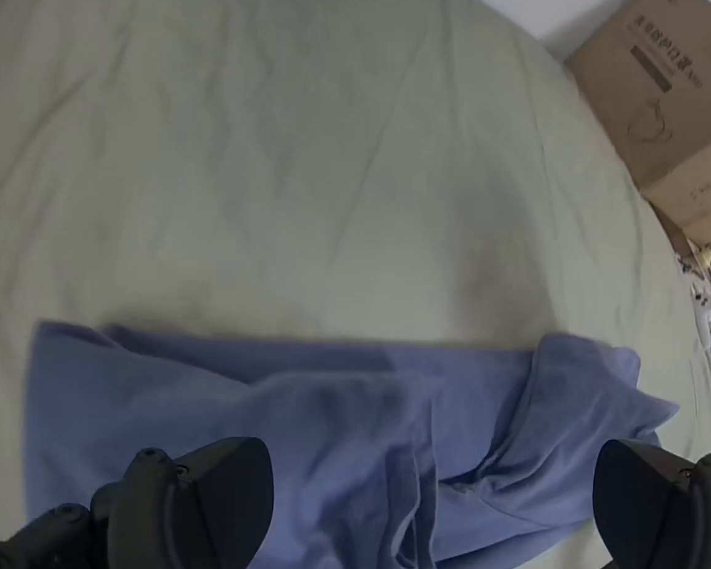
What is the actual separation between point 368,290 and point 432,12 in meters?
0.57

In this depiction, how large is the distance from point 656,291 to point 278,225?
0.57 metres

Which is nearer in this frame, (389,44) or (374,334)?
(374,334)

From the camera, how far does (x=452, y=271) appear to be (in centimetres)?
26.3

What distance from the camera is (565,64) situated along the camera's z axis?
83.6cm

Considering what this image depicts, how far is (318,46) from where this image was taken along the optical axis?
1.042ft

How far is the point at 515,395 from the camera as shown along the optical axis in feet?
0.69

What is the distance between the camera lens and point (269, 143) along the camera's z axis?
0.24m

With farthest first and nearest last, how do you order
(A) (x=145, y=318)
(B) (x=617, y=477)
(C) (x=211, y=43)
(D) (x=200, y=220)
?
(C) (x=211, y=43)
(D) (x=200, y=220)
(A) (x=145, y=318)
(B) (x=617, y=477)

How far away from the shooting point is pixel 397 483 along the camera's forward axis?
0.533 ft

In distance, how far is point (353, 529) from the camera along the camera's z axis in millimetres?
152

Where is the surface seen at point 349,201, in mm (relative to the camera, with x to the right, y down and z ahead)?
(-5, -60, 252)

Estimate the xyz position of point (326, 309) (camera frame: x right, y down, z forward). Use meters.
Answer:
(-0.018, 0.015, 0.212)

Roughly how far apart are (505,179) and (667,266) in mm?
479

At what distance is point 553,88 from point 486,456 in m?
0.77

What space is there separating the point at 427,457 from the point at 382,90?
32.8 cm

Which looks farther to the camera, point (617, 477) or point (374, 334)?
point (374, 334)

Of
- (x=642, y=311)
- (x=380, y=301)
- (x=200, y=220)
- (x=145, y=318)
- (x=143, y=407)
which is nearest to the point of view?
(x=143, y=407)

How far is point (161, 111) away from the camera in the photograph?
219mm

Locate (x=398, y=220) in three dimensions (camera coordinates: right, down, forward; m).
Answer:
(0.031, -0.049, 0.262)

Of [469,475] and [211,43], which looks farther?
[211,43]

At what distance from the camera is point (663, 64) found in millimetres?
531

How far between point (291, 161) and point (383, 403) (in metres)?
0.18
